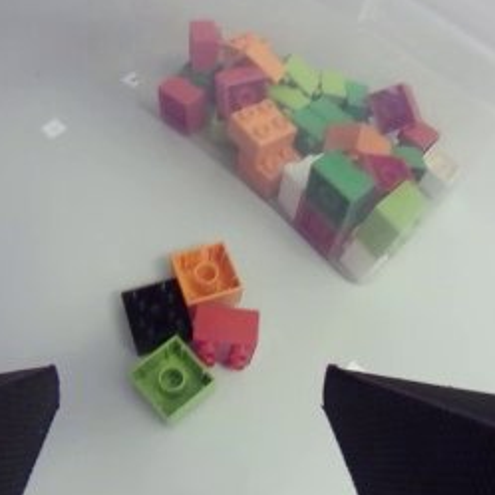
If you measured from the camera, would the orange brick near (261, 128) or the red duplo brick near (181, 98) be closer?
the orange brick

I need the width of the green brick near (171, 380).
3.1 centimeters

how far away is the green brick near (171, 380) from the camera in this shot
22.3 centimeters

